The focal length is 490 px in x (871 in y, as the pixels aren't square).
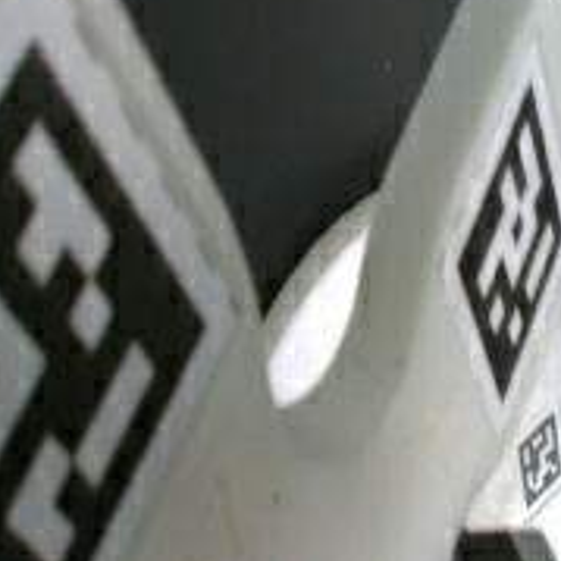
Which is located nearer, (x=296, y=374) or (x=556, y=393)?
(x=296, y=374)

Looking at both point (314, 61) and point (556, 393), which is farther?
point (556, 393)

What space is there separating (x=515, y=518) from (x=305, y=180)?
0.438 feet

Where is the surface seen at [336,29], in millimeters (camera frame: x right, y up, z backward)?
(20, 50, -179)

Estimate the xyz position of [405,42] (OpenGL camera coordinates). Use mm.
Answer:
(47, 50, -186)

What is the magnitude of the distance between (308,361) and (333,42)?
0.216 ft

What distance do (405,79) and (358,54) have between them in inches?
0.79

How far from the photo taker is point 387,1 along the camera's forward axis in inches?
7.18

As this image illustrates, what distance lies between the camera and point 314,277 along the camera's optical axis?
0.171 metres

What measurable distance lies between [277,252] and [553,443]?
140 millimetres

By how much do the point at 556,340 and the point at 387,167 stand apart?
92mm

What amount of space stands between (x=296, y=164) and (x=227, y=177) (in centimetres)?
2.6

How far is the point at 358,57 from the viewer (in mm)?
182

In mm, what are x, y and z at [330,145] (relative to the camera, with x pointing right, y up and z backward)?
(18, 28, -183)

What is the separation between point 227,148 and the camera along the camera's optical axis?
17.3cm

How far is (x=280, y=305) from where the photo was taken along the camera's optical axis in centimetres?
17.5

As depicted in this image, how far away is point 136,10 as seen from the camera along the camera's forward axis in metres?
0.158

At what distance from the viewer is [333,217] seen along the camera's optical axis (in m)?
0.187

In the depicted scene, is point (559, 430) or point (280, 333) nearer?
point (280, 333)

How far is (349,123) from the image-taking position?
0.605 feet

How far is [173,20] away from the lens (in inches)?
6.39
